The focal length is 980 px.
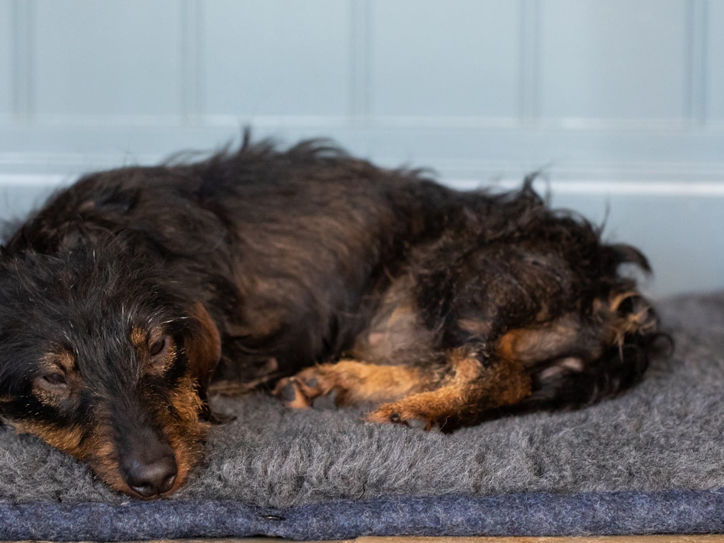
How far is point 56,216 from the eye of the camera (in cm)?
273

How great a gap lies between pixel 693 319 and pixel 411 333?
131 centimetres

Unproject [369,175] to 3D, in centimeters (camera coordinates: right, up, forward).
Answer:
(2, 31, 320)

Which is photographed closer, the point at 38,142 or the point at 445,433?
the point at 445,433

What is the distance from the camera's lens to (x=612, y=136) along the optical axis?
402 cm

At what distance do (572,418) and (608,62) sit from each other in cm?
195

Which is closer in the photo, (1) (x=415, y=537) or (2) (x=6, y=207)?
(1) (x=415, y=537)

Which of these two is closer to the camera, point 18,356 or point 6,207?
point 18,356

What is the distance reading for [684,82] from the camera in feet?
13.2

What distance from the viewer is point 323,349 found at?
2983 mm

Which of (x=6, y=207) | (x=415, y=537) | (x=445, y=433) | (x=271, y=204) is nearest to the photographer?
(x=415, y=537)

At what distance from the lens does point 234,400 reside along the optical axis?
2.80 meters

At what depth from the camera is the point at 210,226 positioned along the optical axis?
2.84m

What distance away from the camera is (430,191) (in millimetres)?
3243

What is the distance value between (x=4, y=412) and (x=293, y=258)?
3.12ft

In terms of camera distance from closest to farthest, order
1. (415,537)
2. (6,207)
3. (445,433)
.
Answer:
1. (415,537)
2. (445,433)
3. (6,207)

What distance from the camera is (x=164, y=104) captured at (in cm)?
400

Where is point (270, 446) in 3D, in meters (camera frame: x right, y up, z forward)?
(-0.22, -0.42, 2.33)

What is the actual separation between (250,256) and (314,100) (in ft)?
4.19

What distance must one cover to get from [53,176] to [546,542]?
2713 millimetres

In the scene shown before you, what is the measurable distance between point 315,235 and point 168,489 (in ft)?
3.61

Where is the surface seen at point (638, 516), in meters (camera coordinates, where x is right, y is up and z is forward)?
(0.59, -0.53, 2.10)

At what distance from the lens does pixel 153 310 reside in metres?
2.41
